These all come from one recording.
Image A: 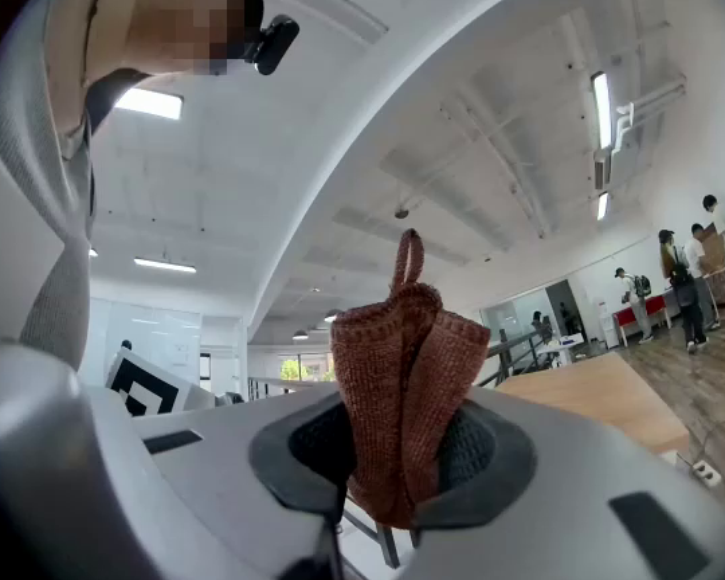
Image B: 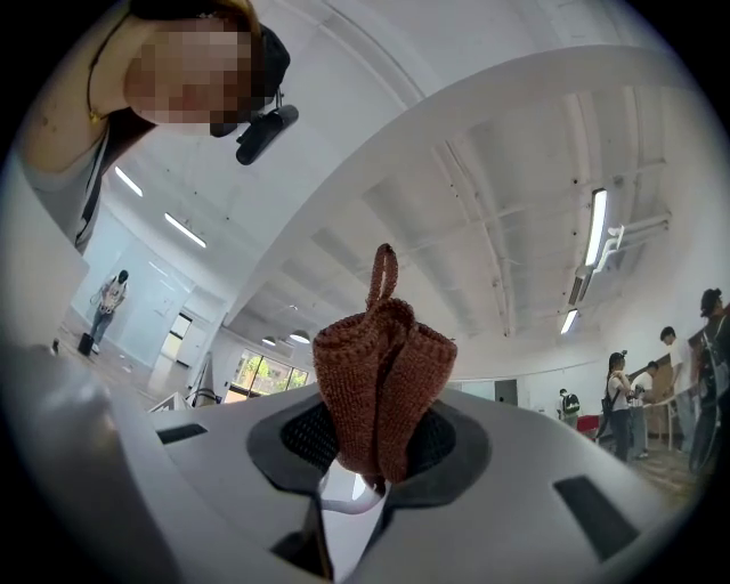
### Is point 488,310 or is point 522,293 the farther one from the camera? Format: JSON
{"value": "point 488,310"}

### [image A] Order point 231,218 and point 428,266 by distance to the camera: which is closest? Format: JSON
{"value": "point 231,218"}

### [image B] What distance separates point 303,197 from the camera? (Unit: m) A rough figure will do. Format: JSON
{"value_m": 2.7}

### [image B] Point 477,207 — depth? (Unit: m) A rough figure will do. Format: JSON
{"value_m": 2.0}

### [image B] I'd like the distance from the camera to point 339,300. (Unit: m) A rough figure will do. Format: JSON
{"value_m": 5.2}

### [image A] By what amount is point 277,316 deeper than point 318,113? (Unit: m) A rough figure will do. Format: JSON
{"value_m": 6.0}

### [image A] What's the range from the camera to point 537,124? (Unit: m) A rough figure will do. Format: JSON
{"value_m": 1.7}

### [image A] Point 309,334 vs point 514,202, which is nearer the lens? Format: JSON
{"value": "point 514,202"}

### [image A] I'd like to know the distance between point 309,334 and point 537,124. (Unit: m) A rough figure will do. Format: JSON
{"value_m": 8.9}

